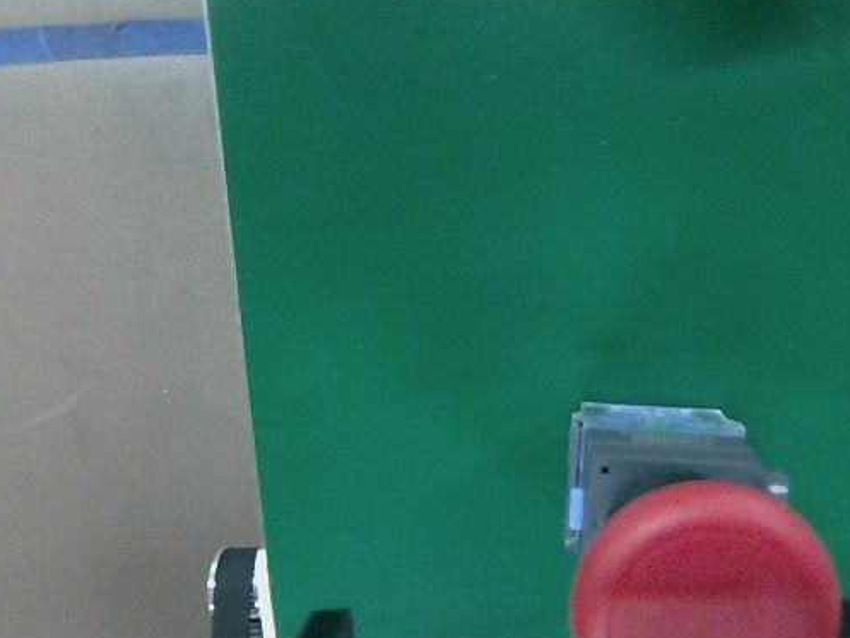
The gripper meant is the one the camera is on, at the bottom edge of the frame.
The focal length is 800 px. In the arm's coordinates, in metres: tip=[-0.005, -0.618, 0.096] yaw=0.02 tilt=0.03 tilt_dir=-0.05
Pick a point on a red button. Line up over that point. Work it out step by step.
Red button: at (705, 601)
Spot straight below the gripper: (590, 621)
Offset right in the image ~ 0.016 m
Offset up in the image ~ 0.018 m
Image right, in the arm's axes = (cos(yaw), sin(yaw)) = (cos(0.02), sin(0.02)) = (1.000, 0.020)
Image up, in the arm's axes = (-sin(yaw), cos(yaw)) = (-0.020, 1.000)
Move = offset right * image right + offset up * image up = 0.016 * (1.000, 0.020) + 0.018 * (-0.020, 1.000) = (0.016, 0.018) m
Goal = tip + move = (-0.005, -0.618) + (0.016, 0.018) = (0.011, -0.600) m
Length of the move = sqrt(0.016**2 + 0.018**2) = 0.024 m
Already lined up (within 0.02 m)? 0.024 >= 0.02, so no
